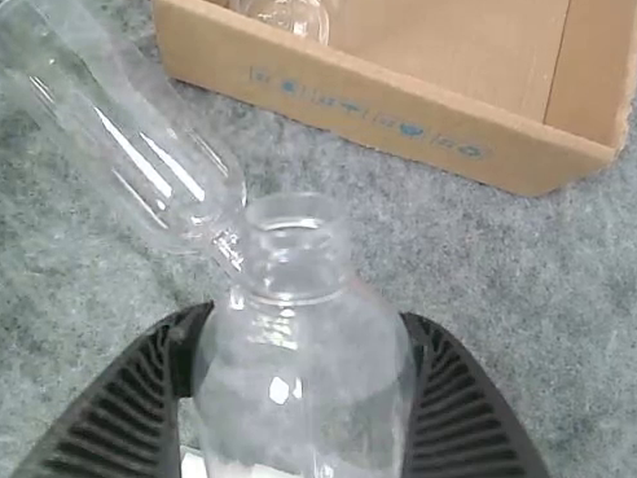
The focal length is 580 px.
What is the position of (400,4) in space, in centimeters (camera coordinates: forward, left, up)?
(24.5, -3.5, 9.8)

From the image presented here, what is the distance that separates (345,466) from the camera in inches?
4.84

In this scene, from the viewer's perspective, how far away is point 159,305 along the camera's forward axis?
210 millimetres

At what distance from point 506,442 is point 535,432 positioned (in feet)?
0.488

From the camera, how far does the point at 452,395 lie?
0.104 meters

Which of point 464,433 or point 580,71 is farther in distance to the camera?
point 580,71

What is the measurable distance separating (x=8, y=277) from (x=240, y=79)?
0.353ft

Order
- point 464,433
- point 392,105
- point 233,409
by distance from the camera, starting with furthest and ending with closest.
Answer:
point 392,105 > point 233,409 > point 464,433

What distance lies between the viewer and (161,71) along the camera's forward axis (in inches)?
8.87

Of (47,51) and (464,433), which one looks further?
(47,51)

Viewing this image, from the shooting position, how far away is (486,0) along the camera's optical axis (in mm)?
251

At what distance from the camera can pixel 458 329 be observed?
0.745 ft

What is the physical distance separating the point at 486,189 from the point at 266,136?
0.092m

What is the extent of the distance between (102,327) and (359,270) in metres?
0.095

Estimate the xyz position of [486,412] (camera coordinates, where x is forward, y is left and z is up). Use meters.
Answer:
(0.099, -0.028, -0.029)

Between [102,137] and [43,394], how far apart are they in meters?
0.093

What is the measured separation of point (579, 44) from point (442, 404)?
190 mm

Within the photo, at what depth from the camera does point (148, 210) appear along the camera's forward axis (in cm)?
21.5

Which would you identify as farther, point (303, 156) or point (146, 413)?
point (303, 156)

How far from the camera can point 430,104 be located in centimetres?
18.4

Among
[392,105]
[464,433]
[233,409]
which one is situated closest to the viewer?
[464,433]

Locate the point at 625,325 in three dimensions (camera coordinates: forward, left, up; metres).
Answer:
(0.237, -0.123, -0.035)

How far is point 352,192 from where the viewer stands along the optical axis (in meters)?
0.229
